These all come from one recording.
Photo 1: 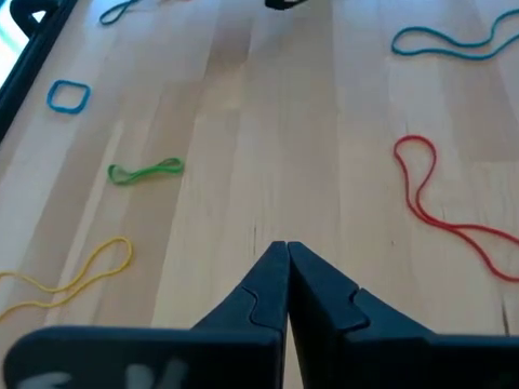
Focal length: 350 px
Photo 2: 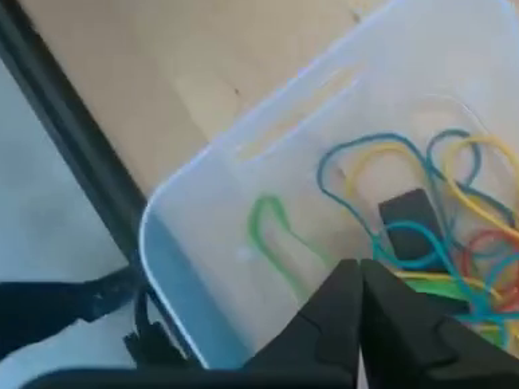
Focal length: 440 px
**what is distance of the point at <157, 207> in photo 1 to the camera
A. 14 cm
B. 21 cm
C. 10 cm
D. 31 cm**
D

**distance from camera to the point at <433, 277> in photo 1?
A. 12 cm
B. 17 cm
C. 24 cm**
C

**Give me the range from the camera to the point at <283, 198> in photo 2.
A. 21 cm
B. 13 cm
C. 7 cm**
A

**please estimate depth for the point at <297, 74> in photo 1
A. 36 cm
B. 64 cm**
A

